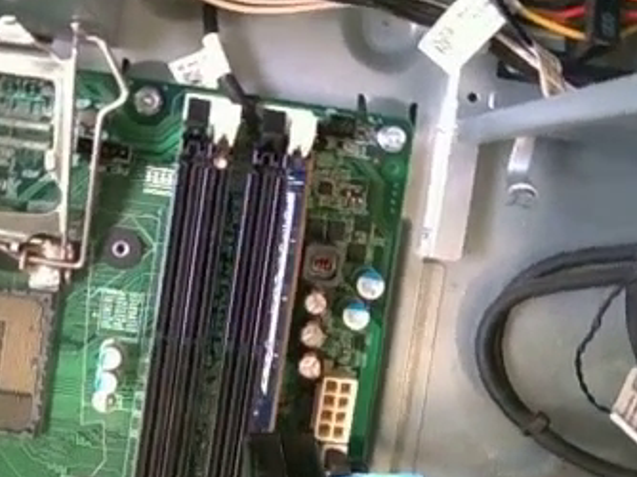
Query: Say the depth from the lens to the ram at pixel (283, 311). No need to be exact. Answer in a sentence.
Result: In camera coordinates, the ram at pixel (283, 311) has a depth of 20 centimeters.
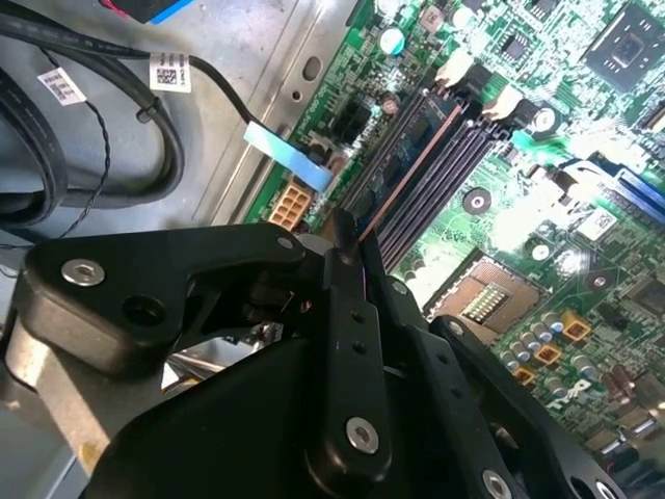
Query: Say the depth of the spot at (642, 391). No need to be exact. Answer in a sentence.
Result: In camera coordinates, the spot at (642, 391) has a depth of 22 centimeters.
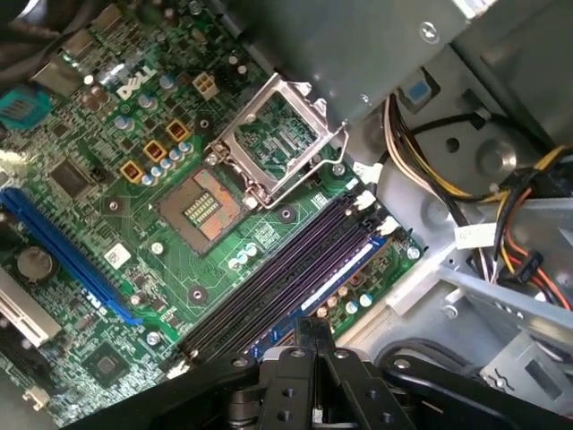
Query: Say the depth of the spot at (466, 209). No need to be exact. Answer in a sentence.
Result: In camera coordinates, the spot at (466, 209) has a depth of 23 centimeters.
